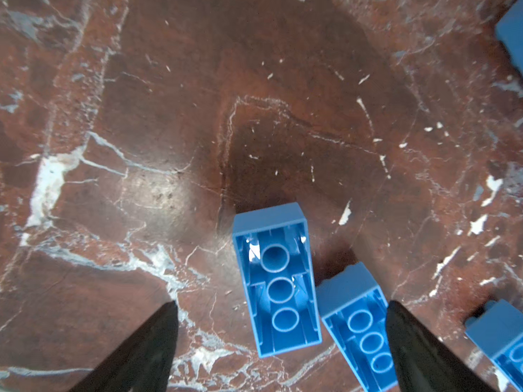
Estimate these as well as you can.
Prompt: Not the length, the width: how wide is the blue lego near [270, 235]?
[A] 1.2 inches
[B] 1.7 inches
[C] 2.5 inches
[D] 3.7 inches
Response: A

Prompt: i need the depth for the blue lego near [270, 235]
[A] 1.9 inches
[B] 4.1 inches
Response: B

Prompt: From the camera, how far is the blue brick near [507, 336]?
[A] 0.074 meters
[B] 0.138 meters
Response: B

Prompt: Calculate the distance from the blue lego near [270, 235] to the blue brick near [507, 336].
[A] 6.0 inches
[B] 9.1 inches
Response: A

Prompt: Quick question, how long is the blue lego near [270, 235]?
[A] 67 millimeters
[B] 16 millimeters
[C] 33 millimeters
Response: A

